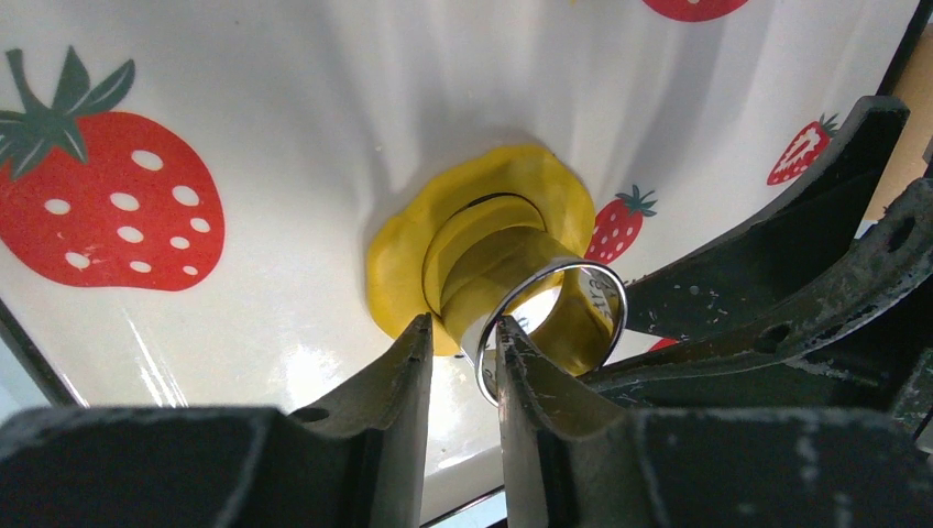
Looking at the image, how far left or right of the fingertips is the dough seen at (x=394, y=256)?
2.4 cm to the left to line up with the dough seen at (x=394, y=256).
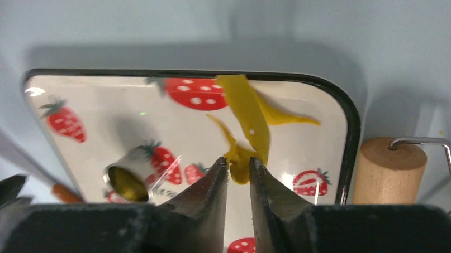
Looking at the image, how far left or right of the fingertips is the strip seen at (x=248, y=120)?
0.7 cm to the right to line up with the strip seen at (x=248, y=120).
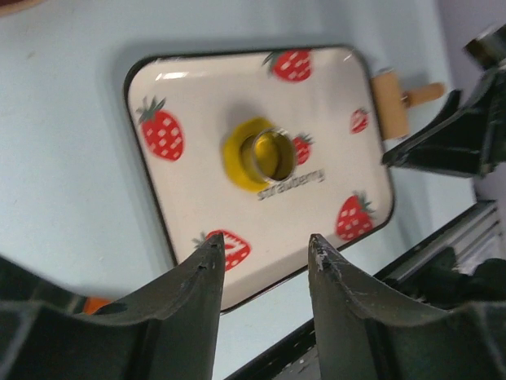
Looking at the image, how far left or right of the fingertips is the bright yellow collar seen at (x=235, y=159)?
3.5 cm to the left to line up with the bright yellow collar seen at (x=235, y=159).
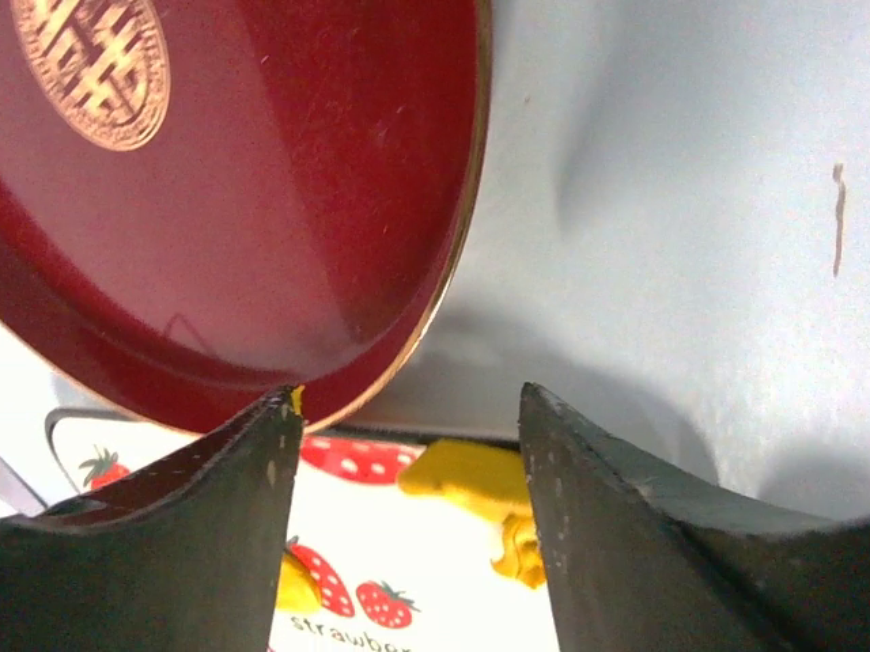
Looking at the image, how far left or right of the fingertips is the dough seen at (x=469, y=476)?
1.8 cm to the right to line up with the dough seen at (x=469, y=476).
